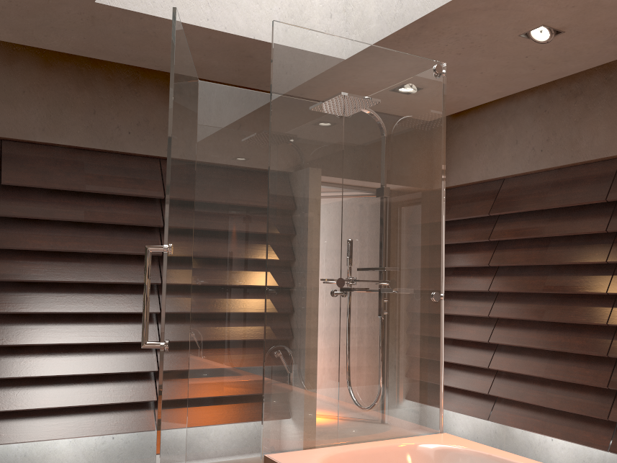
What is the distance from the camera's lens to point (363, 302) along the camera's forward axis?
8.83ft

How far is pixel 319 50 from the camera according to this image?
2.67 meters

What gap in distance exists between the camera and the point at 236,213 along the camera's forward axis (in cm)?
339

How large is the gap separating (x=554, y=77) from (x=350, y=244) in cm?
220

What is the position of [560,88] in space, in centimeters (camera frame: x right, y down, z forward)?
(172, -97, 437)

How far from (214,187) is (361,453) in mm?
1553

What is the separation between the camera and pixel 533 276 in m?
4.44

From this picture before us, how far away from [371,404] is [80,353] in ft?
7.00

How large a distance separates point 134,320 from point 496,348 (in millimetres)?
2614

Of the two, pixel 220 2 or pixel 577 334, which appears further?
pixel 577 334

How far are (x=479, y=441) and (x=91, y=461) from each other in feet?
9.39

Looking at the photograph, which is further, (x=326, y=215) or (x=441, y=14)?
(x=441, y=14)

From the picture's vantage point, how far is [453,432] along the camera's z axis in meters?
5.19

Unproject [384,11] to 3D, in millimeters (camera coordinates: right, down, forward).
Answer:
(416, -1200, 3504)

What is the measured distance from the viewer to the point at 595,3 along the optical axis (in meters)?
3.02

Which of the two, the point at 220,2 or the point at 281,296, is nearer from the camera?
the point at 281,296

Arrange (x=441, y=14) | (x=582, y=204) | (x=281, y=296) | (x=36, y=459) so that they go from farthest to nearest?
1. (x=582, y=204)
2. (x=36, y=459)
3. (x=441, y=14)
4. (x=281, y=296)

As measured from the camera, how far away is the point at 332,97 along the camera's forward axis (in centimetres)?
268

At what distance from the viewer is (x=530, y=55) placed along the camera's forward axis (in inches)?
145

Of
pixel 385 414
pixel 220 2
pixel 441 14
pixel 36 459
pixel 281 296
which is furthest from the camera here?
pixel 36 459

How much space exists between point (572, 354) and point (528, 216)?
39.7 inches

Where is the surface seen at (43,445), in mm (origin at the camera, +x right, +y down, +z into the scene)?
(-1643, 1326, 3943)

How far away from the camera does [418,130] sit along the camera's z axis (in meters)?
2.90
